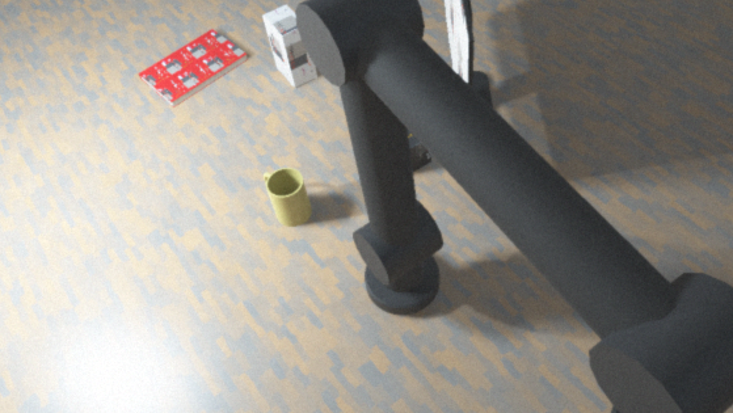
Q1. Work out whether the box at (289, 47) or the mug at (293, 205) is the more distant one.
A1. the box

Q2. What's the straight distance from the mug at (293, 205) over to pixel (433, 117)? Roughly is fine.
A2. approx. 2 feet

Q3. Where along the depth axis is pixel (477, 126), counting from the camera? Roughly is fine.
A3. approx. 2 feet

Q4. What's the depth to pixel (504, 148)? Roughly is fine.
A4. approx. 2 feet

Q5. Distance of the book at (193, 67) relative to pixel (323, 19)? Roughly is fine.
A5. approx. 3 feet

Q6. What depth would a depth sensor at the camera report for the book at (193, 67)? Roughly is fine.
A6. approx. 5 feet

